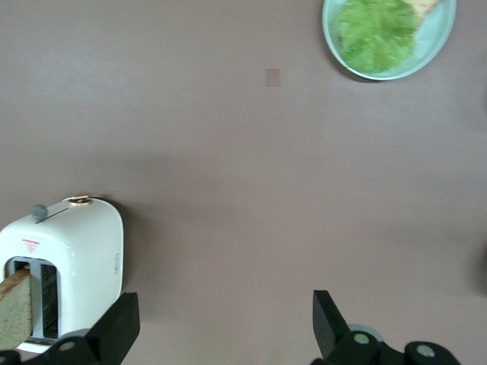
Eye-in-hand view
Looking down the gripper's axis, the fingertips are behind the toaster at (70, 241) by 272 millimeters.
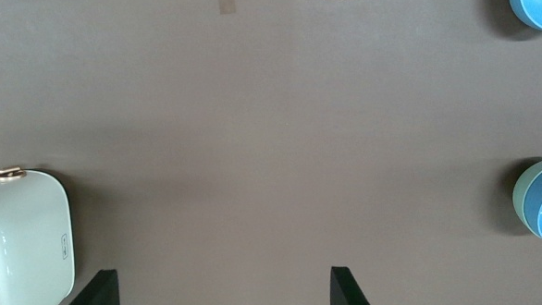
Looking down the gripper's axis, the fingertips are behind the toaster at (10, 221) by 283 millimeters.
